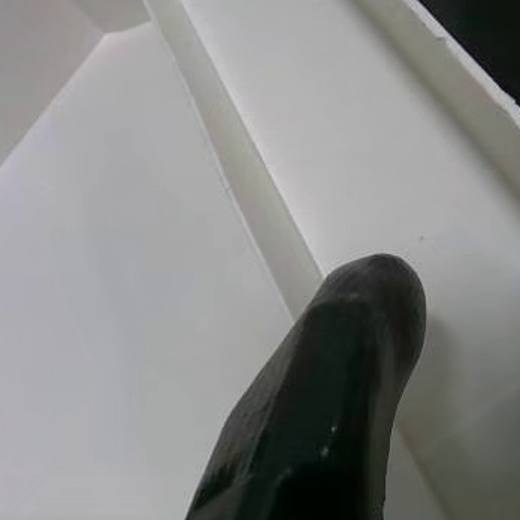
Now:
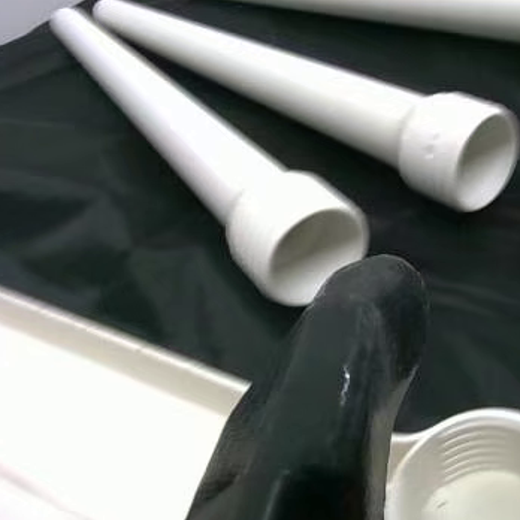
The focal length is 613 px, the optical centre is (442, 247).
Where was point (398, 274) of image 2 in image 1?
on the gripper
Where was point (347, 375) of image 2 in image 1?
on the gripper
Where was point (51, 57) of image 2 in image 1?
out of view
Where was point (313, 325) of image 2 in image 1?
on the gripper
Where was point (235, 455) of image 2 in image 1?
on the gripper
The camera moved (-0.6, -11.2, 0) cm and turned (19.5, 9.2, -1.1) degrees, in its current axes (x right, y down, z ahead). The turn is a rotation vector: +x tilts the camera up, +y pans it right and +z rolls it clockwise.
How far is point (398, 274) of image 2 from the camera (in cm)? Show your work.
Match in image 1: it moves with the camera, so can't triangulate
Estimated depth ≈ 8.8 cm
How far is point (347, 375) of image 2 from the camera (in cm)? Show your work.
Match in image 1: it moves with the camera, so can't triangulate
Estimated depth ≈ 6.3 cm
